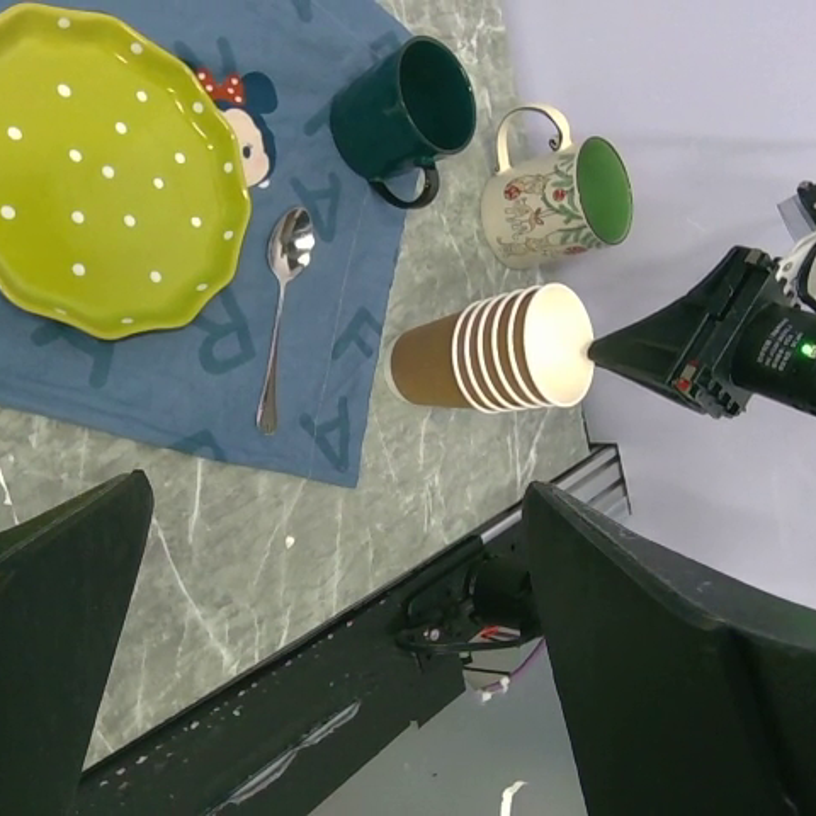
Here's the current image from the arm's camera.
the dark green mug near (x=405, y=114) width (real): 4.5 inches
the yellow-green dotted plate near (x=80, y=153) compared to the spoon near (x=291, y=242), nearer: the yellow-green dotted plate
